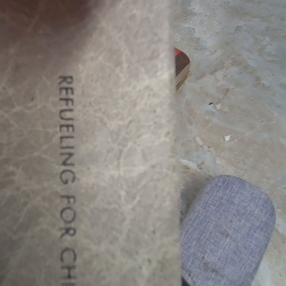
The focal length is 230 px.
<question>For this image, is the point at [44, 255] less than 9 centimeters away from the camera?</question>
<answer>yes</answer>
